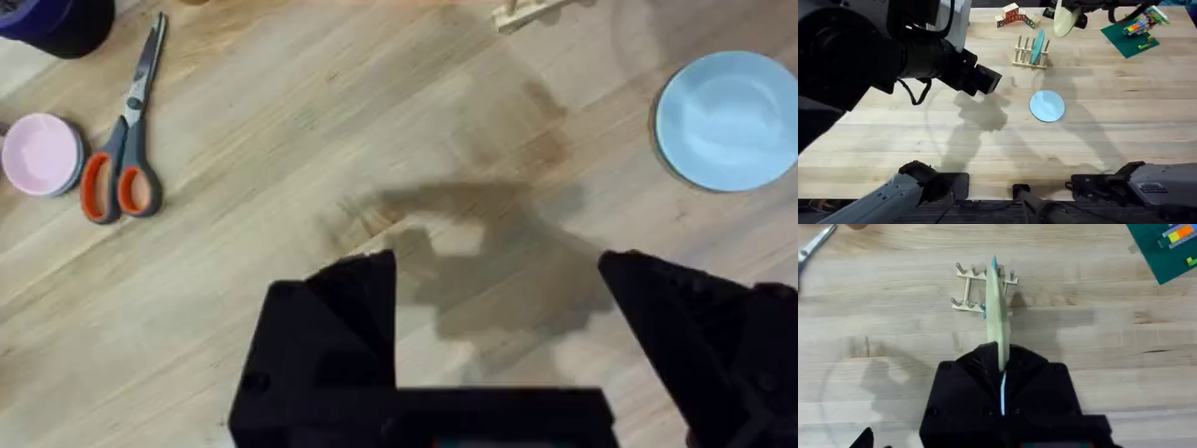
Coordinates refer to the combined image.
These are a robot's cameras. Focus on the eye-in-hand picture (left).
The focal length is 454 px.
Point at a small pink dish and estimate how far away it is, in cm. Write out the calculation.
Location: (40, 152)
Endpoints: (43, 114), (43, 196)
Apparent size = 196 - 114 = 82 px
Physical size ≈ 7.9 cm
Distance = focal length × physical size / apparent size = 454 × 7.9 / 82 = 43.7 cm
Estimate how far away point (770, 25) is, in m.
0.372
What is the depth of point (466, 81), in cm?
40.3
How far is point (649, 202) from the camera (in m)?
0.381
